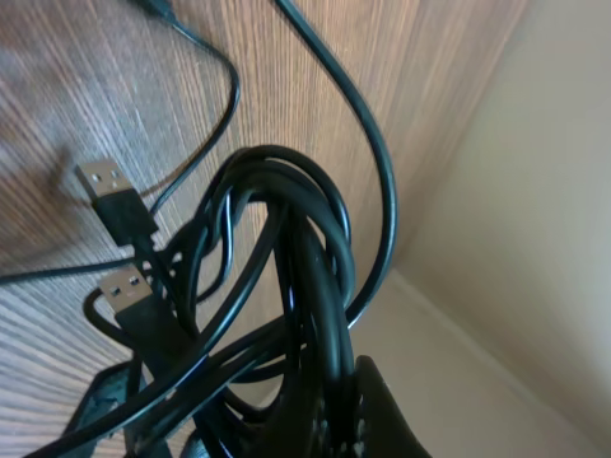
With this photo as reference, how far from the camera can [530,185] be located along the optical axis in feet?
1.885

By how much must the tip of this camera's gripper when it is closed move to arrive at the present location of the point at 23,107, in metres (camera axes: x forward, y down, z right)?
(0.046, -0.073, -0.098)

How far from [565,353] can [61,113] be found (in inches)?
33.75

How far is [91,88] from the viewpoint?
0.497ft

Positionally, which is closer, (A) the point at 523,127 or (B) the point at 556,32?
(B) the point at 556,32

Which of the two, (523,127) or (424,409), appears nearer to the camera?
(523,127)

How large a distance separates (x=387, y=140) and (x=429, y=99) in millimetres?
63

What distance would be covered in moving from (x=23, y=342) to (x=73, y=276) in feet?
0.145

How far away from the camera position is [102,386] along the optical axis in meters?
0.148

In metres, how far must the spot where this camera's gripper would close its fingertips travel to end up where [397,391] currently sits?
0.857

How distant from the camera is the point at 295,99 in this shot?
0.243 m

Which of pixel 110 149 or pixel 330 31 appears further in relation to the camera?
pixel 330 31

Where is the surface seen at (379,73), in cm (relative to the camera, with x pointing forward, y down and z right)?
(29.3, -11.2, 5.4)

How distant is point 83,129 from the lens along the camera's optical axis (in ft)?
0.526

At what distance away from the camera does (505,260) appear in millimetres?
705

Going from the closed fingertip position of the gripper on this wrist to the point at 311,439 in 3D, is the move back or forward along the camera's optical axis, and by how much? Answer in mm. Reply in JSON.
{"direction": "back", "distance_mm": 35}

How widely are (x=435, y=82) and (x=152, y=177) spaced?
28.9 cm

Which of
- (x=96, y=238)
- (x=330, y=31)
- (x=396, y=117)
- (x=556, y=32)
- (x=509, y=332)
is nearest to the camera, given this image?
(x=96, y=238)

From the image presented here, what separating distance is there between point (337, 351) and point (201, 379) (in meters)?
0.045

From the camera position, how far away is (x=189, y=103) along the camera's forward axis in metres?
0.188

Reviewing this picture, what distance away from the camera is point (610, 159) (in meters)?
0.465

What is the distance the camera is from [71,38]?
0.447 ft

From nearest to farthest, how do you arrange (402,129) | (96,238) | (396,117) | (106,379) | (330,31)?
(106,379)
(96,238)
(330,31)
(396,117)
(402,129)

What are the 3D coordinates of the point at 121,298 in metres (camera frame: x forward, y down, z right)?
(0.137, 0.022, -0.058)

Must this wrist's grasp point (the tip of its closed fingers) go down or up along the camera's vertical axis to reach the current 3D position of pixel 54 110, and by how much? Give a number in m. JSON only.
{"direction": "up", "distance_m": 0.075}

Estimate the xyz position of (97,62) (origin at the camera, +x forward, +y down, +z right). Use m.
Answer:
(0.147, -0.057, -0.071)

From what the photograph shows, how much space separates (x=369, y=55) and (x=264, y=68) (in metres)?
0.094
